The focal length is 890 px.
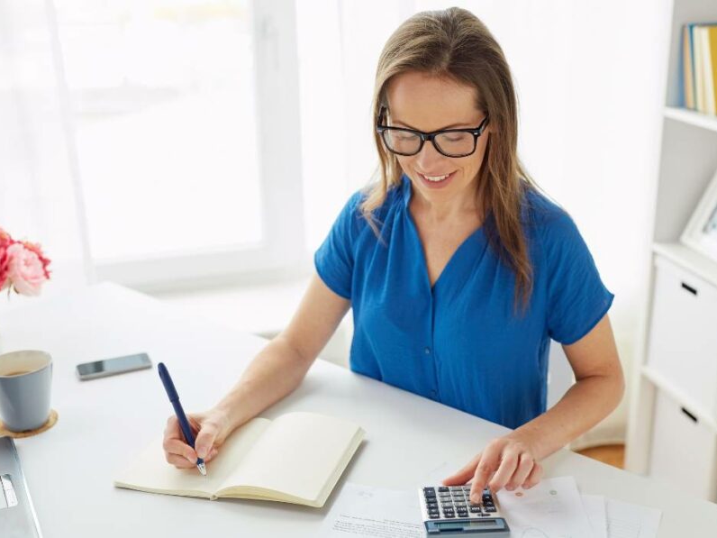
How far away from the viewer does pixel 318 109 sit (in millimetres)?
2563

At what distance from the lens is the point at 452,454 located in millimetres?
1299

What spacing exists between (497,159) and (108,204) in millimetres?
1495

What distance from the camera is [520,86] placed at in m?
2.47

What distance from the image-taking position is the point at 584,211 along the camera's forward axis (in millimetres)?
2620

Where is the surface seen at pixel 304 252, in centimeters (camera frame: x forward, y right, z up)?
(276, -17, 5)

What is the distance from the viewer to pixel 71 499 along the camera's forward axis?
4.04 ft

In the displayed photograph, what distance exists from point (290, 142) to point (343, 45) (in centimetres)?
37

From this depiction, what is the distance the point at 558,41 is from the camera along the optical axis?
2456 mm

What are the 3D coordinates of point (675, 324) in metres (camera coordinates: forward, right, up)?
(2.25, 0.81, -0.14)

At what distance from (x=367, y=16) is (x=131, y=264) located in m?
0.99

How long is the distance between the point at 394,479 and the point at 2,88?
1.48 metres

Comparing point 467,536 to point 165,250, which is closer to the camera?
point 467,536

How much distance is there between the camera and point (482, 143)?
1390 mm

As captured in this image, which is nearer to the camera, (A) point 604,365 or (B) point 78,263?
(A) point 604,365

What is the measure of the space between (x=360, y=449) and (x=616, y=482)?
373 mm

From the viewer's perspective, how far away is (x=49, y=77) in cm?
220

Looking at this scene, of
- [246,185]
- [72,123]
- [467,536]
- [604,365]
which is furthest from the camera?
[246,185]

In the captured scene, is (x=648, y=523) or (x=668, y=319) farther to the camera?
(x=668, y=319)

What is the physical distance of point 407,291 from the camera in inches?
60.3

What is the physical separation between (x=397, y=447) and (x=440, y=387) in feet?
0.79

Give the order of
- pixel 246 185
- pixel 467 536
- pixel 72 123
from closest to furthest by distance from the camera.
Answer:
1. pixel 467 536
2. pixel 72 123
3. pixel 246 185

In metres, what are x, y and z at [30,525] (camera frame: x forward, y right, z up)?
(1.17, -0.43, -0.33)
